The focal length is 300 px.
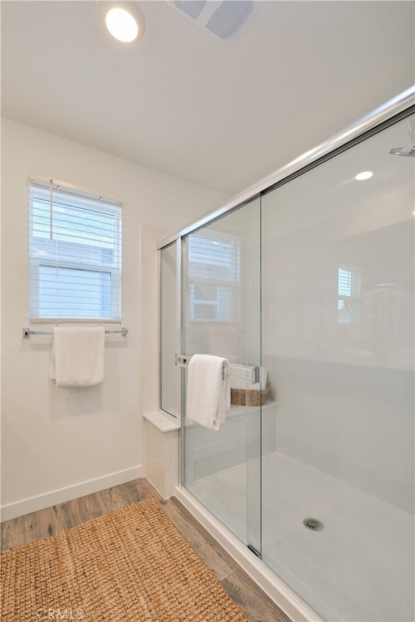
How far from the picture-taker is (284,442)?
1.49 metres

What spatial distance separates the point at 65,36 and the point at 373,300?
66.3 inches

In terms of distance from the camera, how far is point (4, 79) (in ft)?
5.01

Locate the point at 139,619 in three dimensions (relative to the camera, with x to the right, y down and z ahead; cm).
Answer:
(-27, 122, 119)

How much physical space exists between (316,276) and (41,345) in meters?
1.66

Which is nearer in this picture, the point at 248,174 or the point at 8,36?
the point at 8,36

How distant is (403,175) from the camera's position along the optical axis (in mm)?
1059

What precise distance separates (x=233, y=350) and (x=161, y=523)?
3.58 ft

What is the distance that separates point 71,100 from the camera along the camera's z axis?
1.66 meters

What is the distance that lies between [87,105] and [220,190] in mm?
1349

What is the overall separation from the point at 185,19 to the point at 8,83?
0.99 m

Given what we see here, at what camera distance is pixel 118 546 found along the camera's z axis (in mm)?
1565

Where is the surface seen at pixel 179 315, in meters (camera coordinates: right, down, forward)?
(-0.19, 0.03, 2.09)

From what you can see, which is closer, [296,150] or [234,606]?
[234,606]

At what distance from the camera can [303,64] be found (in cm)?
144

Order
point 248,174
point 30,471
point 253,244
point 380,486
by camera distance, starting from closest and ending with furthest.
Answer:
point 380,486, point 253,244, point 30,471, point 248,174

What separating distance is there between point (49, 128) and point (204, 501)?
249cm

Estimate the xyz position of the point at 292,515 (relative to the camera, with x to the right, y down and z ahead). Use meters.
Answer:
(0.39, 0.95, 1.41)

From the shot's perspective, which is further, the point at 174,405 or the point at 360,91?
the point at 174,405

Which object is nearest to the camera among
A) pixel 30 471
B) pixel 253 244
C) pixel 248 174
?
pixel 253 244

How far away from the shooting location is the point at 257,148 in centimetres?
213

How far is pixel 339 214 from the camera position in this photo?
1280mm

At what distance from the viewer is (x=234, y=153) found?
2.20 meters
